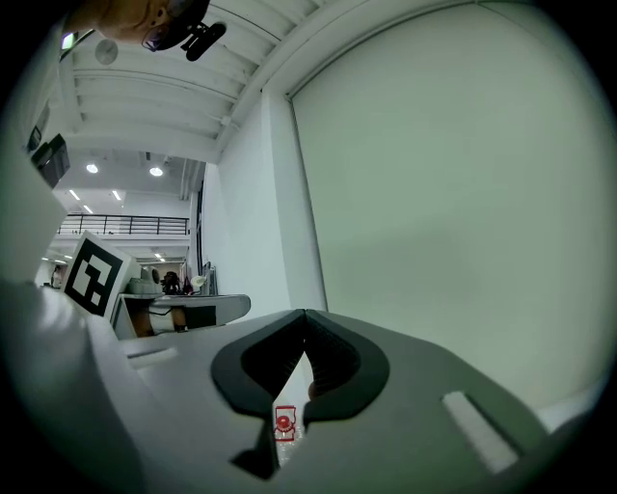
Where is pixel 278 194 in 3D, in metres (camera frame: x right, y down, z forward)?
(-0.130, -0.205, 0.607)

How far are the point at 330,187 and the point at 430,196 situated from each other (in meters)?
0.410

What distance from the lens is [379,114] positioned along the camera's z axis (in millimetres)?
463

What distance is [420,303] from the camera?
38.2 cm

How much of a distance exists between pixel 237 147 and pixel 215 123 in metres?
0.616

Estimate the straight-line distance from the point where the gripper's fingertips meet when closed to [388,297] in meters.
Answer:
0.481

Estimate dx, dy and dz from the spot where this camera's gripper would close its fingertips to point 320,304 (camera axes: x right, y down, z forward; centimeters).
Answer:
(6.5, 23.8, 53.3)

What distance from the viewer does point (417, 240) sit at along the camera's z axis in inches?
15.79

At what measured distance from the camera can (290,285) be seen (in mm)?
551

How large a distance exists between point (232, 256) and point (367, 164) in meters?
1.024

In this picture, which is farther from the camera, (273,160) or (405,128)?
(273,160)

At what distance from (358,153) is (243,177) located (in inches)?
30.90

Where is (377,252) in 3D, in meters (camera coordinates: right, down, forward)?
(0.252, 0.039, 0.497)

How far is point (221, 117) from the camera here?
1.052 meters

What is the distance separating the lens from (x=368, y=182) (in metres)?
0.518

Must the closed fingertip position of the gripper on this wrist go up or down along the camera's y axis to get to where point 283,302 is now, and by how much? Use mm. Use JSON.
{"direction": "down", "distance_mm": 196}

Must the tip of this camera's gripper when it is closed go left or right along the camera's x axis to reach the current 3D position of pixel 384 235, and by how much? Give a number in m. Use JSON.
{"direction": "right", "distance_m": 0.277}

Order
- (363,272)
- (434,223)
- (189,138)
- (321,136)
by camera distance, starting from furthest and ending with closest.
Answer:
(189,138) > (321,136) > (363,272) > (434,223)

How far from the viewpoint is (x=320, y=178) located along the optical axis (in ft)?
2.240

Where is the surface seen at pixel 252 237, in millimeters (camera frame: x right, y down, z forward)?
(-330, -22, 825)

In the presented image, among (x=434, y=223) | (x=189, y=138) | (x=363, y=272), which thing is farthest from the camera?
(x=189, y=138)

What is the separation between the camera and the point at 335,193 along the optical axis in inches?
24.53

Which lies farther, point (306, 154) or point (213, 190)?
point (213, 190)

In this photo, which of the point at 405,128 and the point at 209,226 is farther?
the point at 209,226

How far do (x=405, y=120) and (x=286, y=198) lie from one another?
0.591 metres

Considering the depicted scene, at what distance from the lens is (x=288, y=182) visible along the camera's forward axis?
26.33 inches

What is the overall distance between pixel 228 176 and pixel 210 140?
77.9 cm
